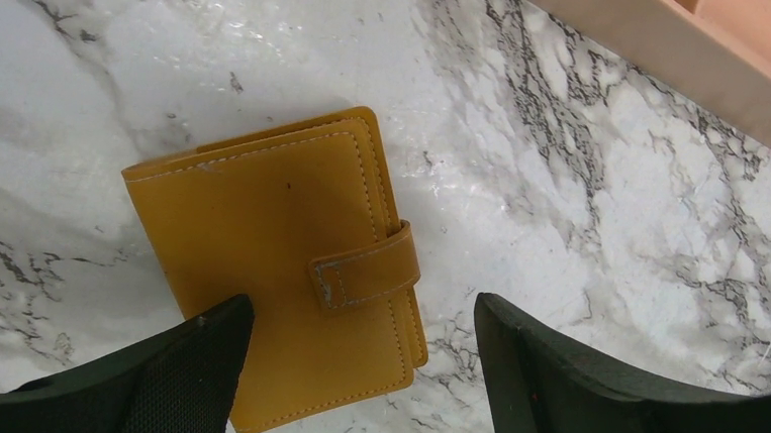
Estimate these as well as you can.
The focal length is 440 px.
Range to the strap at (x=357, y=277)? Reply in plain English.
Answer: Approximately 5.7 inches.
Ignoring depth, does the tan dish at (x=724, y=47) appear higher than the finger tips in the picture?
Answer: Yes.
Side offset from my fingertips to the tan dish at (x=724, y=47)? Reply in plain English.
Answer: Probably 4.4 inches right.
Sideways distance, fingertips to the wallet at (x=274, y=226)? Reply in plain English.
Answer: 1.1 inches left, approximately.
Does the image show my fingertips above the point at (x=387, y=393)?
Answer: Yes.
